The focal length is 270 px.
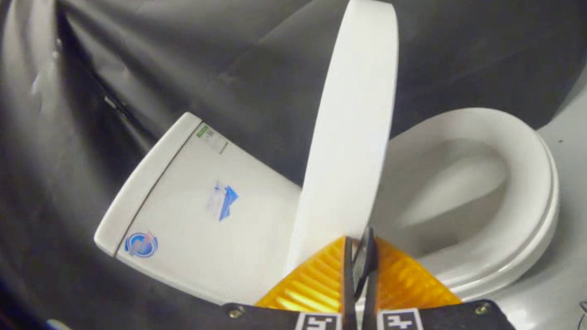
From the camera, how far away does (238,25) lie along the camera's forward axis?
48.2cm

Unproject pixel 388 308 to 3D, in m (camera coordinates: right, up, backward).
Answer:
(0.030, -0.062, -0.083)

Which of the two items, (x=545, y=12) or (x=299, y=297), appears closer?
(x=299, y=297)

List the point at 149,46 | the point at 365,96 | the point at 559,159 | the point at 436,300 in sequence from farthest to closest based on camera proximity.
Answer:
1. the point at 149,46
2. the point at 559,159
3. the point at 365,96
4. the point at 436,300

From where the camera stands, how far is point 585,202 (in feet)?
0.914

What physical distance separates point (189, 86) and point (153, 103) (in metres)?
0.128

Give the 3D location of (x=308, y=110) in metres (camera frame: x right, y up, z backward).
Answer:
(0.030, 0.140, -0.602)

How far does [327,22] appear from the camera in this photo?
1.430 feet

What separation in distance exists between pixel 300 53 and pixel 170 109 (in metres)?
0.389

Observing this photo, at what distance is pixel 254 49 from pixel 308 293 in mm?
540

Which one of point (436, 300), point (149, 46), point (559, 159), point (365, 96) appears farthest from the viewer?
point (149, 46)

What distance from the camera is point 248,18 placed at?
46.7 centimetres

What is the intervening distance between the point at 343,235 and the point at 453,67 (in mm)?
488

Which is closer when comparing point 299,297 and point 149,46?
point 299,297

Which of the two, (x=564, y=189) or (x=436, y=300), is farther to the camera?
(x=564, y=189)

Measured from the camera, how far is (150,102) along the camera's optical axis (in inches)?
25.58

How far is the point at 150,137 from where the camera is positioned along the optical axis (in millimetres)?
688

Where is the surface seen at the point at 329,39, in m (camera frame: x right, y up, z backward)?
(0.059, 0.270, -0.461)

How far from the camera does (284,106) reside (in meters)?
0.609

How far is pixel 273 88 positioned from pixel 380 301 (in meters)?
0.558

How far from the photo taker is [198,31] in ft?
1.670

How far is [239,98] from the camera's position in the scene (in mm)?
621

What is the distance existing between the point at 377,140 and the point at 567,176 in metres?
0.560
